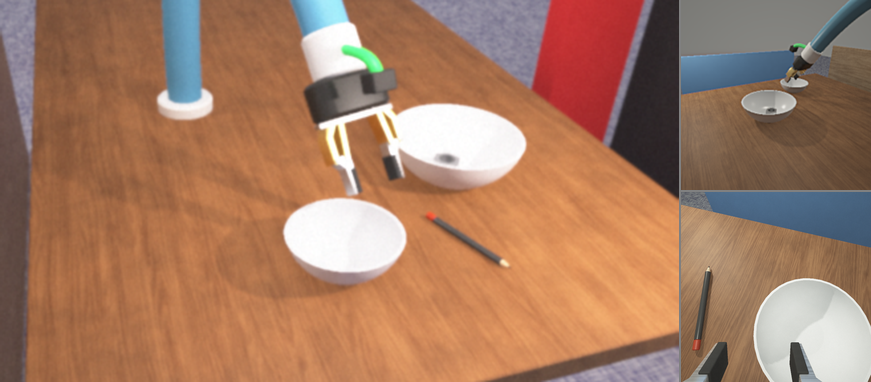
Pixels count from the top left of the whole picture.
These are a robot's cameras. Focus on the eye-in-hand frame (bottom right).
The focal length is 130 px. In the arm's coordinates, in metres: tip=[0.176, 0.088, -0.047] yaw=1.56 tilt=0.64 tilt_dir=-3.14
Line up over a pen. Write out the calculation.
Pen: pixel (701, 311)
Where the gripper would land if lowered vertically: (762, 351)
Error right in the picture ≈ -0.099 m
Error up in the picture ≈ 0.053 m
Picture right, in the arm's axes = (cos(yaw), sin(yaw)) = (cos(1.56), sin(1.56)) = (0.011, 1.000)
Picture up, in the arm's axes = (-sin(yaw), cos(yaw)) = (-1.000, 0.011)
Move = error right × picture right + error up × picture up = -0.099 × (0.011, 1.000) + 0.053 × (-1.000, 0.011) = (-0.054, -0.098) m
New position = tip + move = (0.176, 0.088) + (-0.054, -0.098) = (0.122, -0.010) m
Distance to move = √((-0.054)² + (-0.098)²) = 0.112 m
Lined up before moving (within 0.02 m)? 0.112 ≥ 0.02, so no
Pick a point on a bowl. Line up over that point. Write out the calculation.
Bowl: pixel (818, 330)
Where the gripper would land if lowered vertically: (762, 351)
Error right in the picture ≈ 0.082 m
Error up in the picture ≈ 0.028 m
Picture right, in the arm's axes = (cos(yaw), sin(yaw)) = (cos(1.56), sin(1.56)) = (0.011, 1.000)
Picture up, in the arm's axes = (-sin(yaw), cos(yaw)) = (-1.000, 0.011)
Move = error right × picture right + error up × picture up = 0.082 × (0.011, 1.000) + 0.028 × (-1.000, 0.011) = (-0.027, 0.082) m
New position = tip + move = (0.176, 0.088) + (-0.027, 0.082) = (0.149, 0.170) m
Distance to move = √((-0.027)² + 0.082²) = 0.086 m
Lined up before moving (within 0.02 m)? 0.086 ≥ 0.02, so no
